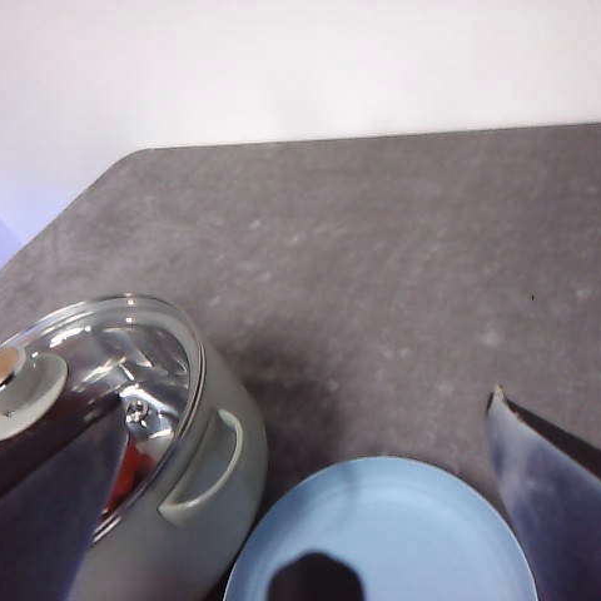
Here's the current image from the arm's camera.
Query: Pretend the robot grabs the lid located at (130, 344) and brings it to the blue plate located at (420, 537). Does the gripper carry it left or right in the frame?
Result: Right
Query: On screen, must the blue plate located at (420, 537) move down or up to reach the lid located at (130, 344)?
Result: Up
Query: Determine whether a 70 centimetres forward translation of the gripper moves the fingertips beyond the point level with the lid located at (130, 344).
Result: Yes
